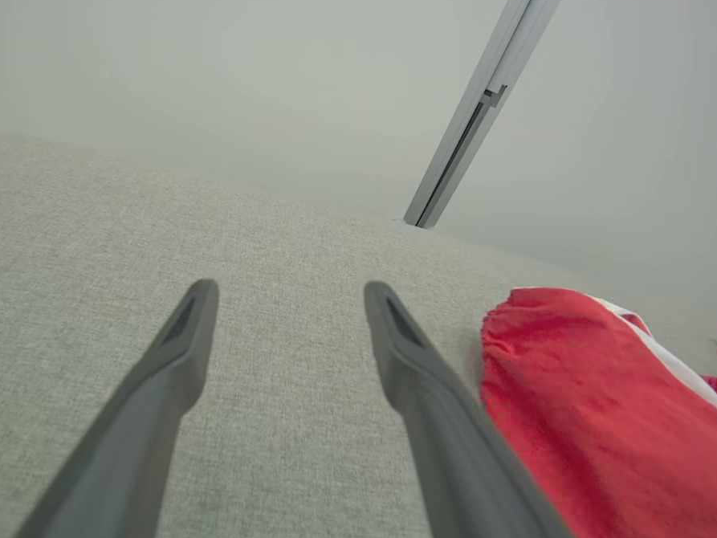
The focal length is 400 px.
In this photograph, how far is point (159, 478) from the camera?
0.206 ft

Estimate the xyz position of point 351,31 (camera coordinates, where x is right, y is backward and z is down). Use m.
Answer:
(-0.010, -0.575, -0.350)

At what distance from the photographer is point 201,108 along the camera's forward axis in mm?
610

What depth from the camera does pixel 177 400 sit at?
72 mm

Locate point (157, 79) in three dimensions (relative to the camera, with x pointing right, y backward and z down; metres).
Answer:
(-0.315, -0.579, -0.301)

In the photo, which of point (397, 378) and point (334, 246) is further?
point (334, 246)

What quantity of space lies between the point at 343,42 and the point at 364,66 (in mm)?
47

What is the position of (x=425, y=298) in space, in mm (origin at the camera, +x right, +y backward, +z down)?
(49, -301, 21)

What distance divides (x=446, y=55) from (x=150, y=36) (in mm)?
448

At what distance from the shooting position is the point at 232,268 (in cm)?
25.3

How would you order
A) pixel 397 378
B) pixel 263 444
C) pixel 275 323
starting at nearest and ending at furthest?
1. pixel 397 378
2. pixel 263 444
3. pixel 275 323

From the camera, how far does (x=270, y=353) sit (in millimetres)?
207

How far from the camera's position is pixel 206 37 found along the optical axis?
1.822ft

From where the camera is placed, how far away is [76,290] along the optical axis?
195 millimetres

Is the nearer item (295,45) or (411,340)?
(411,340)

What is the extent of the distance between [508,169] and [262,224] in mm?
546

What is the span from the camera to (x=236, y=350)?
201 mm

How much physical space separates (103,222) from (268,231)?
0.12m

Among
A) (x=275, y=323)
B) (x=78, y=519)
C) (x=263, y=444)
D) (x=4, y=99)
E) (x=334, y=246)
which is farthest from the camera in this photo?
(x=4, y=99)

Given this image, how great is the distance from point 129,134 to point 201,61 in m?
0.18

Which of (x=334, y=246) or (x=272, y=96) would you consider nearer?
(x=334, y=246)

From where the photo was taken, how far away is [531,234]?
802 mm

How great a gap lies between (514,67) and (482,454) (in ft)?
2.27
